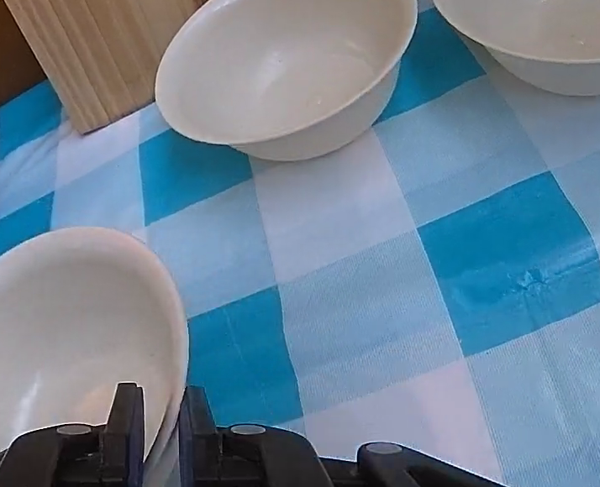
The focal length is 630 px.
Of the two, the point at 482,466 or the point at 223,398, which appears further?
the point at 223,398

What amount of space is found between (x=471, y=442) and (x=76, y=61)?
0.854 ft

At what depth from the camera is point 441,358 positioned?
0.658ft

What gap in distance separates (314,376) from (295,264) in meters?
0.048

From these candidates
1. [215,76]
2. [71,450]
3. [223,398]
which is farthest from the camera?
[215,76]

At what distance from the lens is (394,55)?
0.719 feet

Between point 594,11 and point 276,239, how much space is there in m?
0.174

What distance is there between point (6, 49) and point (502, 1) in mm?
308

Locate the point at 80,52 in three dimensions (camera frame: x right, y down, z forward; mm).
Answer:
(-110, -100, 301)

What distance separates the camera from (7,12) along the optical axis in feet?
1.143

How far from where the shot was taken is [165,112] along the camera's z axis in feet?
0.826

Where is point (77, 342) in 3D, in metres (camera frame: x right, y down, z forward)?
(-0.065, 0.030, 0.175)

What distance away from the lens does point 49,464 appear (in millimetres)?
81

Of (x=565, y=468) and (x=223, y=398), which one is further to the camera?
(x=223, y=398)

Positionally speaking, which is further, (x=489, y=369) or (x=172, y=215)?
(x=172, y=215)

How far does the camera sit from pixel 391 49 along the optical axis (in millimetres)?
243

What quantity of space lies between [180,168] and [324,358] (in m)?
0.129

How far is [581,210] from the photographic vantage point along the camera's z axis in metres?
0.208

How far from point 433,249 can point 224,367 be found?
8.7 cm

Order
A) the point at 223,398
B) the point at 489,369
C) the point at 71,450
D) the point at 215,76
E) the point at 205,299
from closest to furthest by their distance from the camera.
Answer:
the point at 71,450 < the point at 489,369 < the point at 223,398 < the point at 205,299 < the point at 215,76

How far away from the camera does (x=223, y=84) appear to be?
0.283m

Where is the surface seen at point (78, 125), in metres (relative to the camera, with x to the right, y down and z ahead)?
(-0.124, -0.068, 0.337)

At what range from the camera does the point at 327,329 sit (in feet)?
0.729
